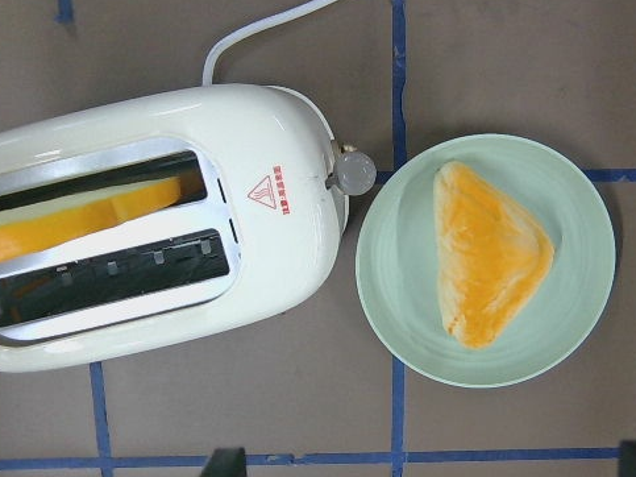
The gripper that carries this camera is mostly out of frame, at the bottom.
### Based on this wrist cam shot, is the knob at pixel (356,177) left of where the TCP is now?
Yes.

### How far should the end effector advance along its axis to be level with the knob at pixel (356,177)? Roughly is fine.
The approach depth from the fingertips to the knob at pixel (356,177) is about 0.18 metres.

